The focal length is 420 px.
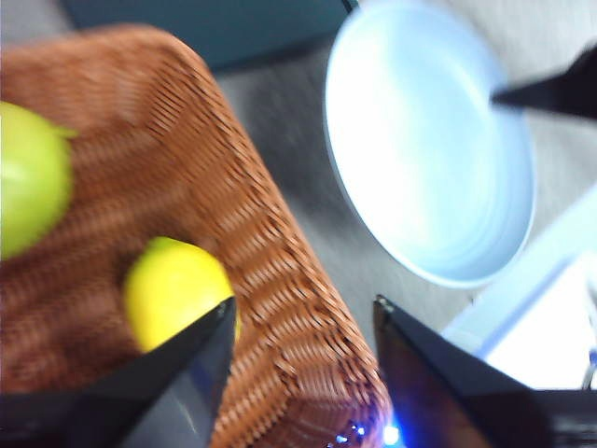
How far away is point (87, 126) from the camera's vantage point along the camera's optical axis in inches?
10.75

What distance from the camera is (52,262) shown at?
0.244m

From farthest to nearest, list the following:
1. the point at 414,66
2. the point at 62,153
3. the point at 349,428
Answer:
the point at 414,66 > the point at 349,428 > the point at 62,153

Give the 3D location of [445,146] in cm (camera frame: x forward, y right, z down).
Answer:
(37.0, 12.2, -6.9)

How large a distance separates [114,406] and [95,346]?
0.204 m

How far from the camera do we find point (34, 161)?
0.660 feet

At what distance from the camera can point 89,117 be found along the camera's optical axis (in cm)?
27.0

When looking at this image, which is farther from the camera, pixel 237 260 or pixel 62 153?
pixel 237 260

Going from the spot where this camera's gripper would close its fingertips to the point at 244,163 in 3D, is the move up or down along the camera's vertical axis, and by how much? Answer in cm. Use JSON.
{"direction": "up", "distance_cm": 6.4}

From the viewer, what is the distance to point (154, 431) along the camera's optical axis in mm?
76

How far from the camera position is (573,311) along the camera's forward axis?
448mm

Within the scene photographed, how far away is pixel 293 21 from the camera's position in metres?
0.393

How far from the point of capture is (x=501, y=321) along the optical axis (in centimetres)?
39.9

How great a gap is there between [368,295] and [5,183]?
0.254 meters

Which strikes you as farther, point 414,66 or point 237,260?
point 414,66

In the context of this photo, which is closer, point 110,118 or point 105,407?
point 105,407

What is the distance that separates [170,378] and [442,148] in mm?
338

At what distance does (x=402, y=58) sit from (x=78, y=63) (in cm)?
23.7

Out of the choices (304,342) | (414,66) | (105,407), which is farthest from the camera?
(414,66)

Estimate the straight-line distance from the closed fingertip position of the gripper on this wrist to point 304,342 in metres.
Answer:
0.153

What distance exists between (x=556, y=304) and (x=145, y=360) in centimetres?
45.8

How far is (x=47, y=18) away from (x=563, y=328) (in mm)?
529

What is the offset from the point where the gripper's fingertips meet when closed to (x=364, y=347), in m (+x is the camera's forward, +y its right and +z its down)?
(0.126, 0.036, 0.048)

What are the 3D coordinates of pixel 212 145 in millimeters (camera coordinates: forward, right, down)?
(274, -60, -51)

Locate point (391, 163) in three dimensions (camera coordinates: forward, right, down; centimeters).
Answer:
(37.0, 7.5, -5.3)

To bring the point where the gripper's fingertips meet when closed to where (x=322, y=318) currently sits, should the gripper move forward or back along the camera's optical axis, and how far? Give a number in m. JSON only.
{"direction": "forward", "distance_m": 0.130}

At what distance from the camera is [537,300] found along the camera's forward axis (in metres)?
0.429
